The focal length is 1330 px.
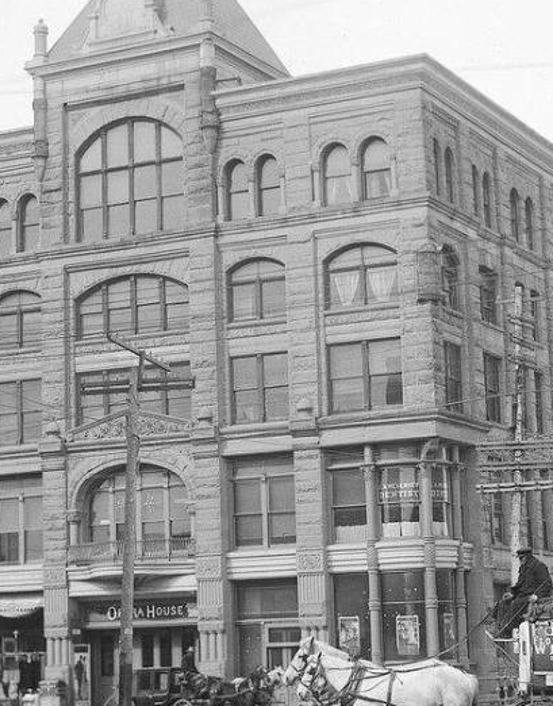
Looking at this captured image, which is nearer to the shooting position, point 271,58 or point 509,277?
point 509,277

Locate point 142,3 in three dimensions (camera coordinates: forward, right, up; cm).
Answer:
(2886, -287, 745)

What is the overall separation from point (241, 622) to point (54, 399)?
907 cm

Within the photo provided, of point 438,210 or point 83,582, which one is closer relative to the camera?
point 438,210

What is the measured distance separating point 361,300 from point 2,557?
572 inches

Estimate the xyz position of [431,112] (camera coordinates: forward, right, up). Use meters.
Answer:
(34.19, 3.89, 6.01)

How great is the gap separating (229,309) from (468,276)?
11.8 metres

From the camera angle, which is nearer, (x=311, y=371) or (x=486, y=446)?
(x=486, y=446)

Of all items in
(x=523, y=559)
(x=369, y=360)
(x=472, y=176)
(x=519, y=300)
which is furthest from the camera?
(x=369, y=360)

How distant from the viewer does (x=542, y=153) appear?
18.6m

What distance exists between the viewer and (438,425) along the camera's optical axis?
33.4 metres

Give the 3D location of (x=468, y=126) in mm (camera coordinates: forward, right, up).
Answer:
(31501, 4421, 5216)

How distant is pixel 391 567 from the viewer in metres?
36.0

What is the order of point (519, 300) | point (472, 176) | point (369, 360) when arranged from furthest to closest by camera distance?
1. point (369, 360)
2. point (472, 176)
3. point (519, 300)

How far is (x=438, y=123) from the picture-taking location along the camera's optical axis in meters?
34.2

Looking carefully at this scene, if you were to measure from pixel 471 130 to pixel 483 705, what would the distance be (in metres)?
17.1

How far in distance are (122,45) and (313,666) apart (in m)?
26.9

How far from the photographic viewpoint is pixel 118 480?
41.4 meters

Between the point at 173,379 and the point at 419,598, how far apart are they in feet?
29.1

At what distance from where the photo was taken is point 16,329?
40.0m

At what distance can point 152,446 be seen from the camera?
39600 mm

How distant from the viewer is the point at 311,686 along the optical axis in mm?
16061

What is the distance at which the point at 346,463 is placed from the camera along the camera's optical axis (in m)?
38.2
